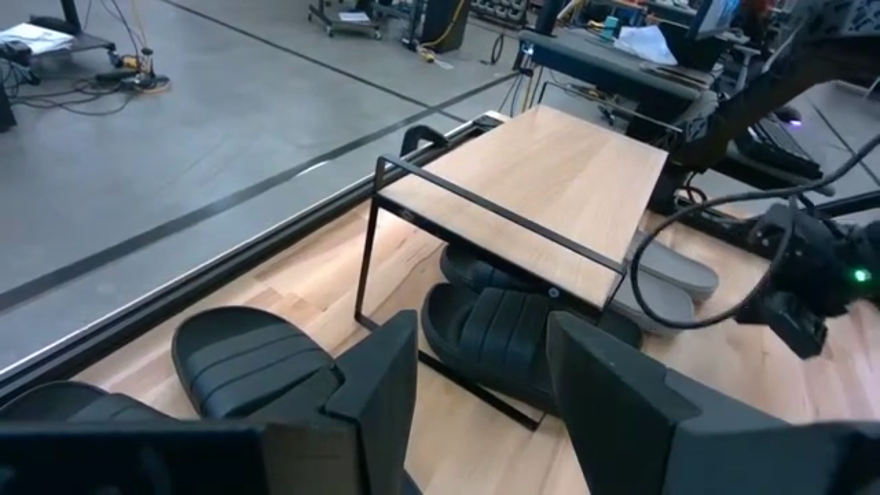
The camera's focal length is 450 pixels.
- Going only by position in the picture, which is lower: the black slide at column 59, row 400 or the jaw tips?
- The black slide at column 59, row 400.
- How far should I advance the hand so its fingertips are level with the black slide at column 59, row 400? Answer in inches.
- 5.9 inches.
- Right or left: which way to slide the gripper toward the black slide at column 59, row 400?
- Left.
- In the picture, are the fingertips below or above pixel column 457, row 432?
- Above.
